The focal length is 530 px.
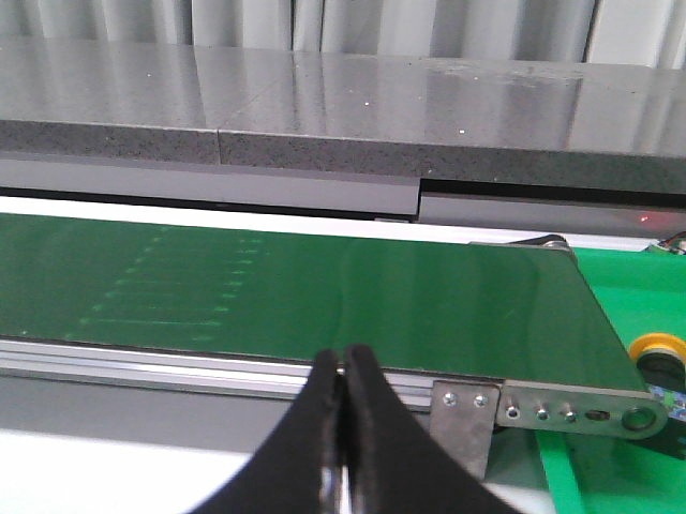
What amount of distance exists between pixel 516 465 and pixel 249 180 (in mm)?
404

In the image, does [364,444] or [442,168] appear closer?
[364,444]

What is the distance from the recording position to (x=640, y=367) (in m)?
0.347

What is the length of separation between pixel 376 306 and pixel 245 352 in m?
0.087

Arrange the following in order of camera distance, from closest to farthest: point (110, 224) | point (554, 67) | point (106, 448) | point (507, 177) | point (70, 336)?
1. point (70, 336)
2. point (106, 448)
3. point (110, 224)
4. point (507, 177)
5. point (554, 67)

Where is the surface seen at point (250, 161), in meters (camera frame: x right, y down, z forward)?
(-0.097, -0.091, 0.575)

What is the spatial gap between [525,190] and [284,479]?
0.568 meters

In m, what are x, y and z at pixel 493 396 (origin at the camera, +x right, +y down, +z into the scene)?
(0.079, 0.078, 0.272)

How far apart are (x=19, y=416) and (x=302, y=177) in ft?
1.150

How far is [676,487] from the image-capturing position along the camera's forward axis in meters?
0.297

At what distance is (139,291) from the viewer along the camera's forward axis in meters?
0.335

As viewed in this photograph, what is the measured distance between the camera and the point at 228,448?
31.9 centimetres

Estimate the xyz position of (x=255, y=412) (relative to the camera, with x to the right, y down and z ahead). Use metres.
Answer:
(-0.054, 0.108, 0.341)

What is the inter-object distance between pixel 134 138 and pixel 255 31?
2.022 feet

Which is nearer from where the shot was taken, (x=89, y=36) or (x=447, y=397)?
(x=447, y=397)

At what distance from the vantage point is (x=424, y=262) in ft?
1.235

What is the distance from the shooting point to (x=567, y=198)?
0.580 metres

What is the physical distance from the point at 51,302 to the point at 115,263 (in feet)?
0.169

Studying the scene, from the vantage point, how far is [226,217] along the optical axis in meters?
0.590

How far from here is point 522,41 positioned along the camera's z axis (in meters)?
1.057

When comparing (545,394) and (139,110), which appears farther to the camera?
(139,110)

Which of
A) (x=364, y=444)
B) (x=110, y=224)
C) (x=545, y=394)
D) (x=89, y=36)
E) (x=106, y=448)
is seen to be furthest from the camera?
(x=89, y=36)

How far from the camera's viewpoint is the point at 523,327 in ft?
1.025
